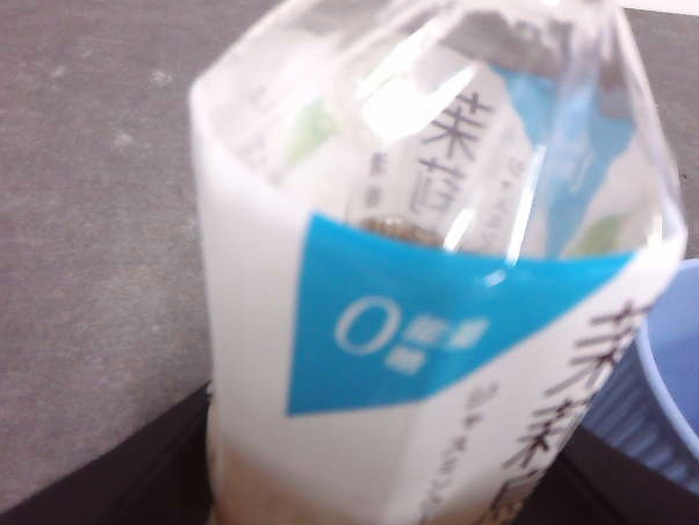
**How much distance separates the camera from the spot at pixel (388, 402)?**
2.4in

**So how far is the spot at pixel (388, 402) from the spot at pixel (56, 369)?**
8.0in

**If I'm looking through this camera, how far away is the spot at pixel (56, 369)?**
8.7in

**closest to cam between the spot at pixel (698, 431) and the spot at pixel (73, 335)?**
the spot at pixel (698, 431)

